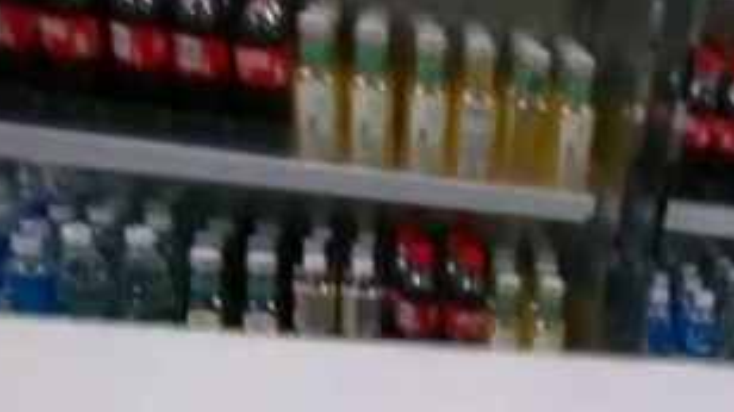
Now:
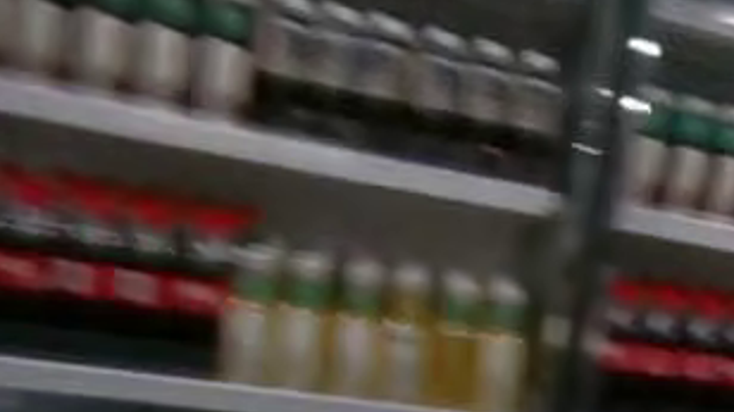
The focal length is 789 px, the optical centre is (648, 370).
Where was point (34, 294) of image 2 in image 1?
[81, 61]
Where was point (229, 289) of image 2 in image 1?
[288, 56]
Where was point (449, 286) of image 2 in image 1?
[517, 53]
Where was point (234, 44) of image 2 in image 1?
out of view
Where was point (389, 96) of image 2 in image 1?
out of view
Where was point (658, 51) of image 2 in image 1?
out of view
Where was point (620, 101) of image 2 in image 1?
out of view
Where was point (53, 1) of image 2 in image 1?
out of view
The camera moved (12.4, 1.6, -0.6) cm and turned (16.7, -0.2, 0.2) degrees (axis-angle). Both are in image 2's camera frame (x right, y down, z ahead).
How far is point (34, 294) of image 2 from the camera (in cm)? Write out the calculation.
Same point in image 1: (81, 61)
Lens distortion: too large to triangulate
Depth by eye ≈ 106.0 cm
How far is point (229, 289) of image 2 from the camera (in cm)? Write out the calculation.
Same point in image 1: (288, 56)
Lens distortion: small
Without the rotation = (288, 56) rotated by (-16.7, 0.2, -0.2) degrees = (315, 302)
Disparity in x = 315 - 229 = 86 px
Pixels from centre = 315 - 648 = -333 px
Depth = (focal length · move right - pixels from centre · move ahead) / disparity = (789 · 12.4 - (-333) · (-0.6)) / 86 = (9783.6 - 199.8) / 86 = 9583.8 / 86 = 111.4 cm
